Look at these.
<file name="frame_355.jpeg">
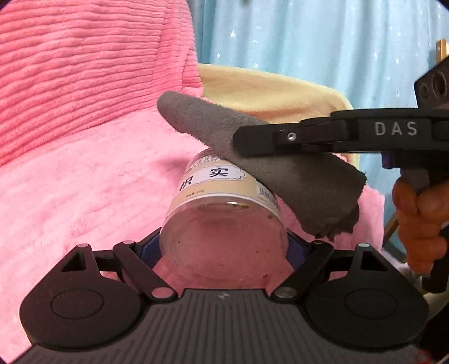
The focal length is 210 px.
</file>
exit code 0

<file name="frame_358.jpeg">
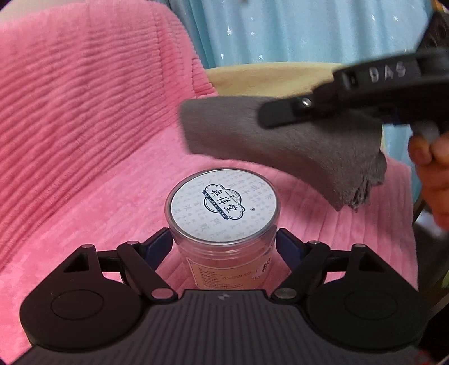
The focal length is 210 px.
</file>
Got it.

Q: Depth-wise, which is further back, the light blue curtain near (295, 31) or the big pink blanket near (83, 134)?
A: light blue curtain
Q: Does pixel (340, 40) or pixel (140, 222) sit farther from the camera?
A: pixel (340, 40)
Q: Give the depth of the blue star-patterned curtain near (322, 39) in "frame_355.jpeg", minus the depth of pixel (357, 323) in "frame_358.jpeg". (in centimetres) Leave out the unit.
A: 41.2
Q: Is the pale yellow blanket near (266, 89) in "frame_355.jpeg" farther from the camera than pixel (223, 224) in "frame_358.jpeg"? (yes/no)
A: yes
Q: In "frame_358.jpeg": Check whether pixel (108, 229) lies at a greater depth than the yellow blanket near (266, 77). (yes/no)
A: no
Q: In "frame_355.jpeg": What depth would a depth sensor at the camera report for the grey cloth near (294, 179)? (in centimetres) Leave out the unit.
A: 12.2
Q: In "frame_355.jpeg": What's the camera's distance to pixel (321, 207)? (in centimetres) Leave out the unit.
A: 11.8
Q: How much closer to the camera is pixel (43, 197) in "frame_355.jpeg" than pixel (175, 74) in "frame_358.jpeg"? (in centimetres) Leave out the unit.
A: 33.2
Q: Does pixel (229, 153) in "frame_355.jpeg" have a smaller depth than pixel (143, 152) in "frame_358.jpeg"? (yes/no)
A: yes
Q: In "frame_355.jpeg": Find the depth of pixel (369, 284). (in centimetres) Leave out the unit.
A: 5.8
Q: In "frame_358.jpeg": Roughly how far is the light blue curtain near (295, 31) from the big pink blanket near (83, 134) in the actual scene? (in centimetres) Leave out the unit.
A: 58.4
